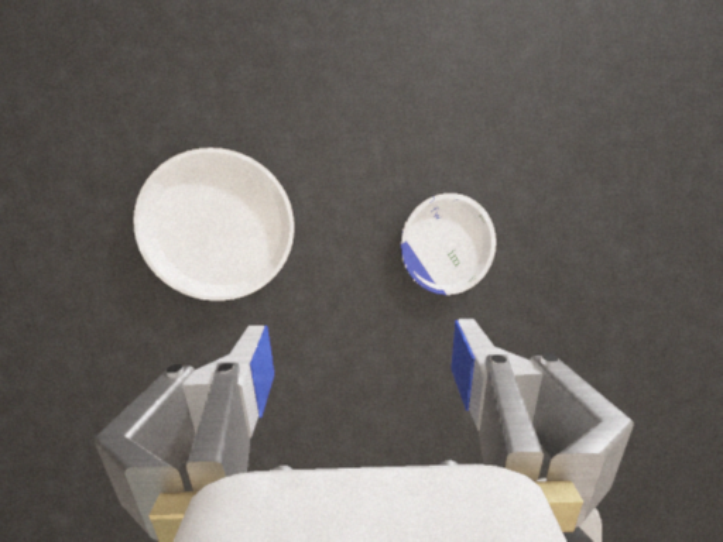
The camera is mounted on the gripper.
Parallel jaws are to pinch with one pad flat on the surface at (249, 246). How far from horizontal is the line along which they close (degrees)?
90°
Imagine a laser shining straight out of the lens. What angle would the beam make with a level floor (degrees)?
77°
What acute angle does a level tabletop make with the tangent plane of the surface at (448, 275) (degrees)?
1°
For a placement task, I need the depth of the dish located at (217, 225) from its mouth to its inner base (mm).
12 mm
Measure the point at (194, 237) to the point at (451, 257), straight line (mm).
174 mm
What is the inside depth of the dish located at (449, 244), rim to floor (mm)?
9 mm
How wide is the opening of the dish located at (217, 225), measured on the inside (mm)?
86 mm
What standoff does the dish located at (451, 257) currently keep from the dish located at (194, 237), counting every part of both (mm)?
73 mm
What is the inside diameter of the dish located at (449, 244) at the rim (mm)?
64 mm
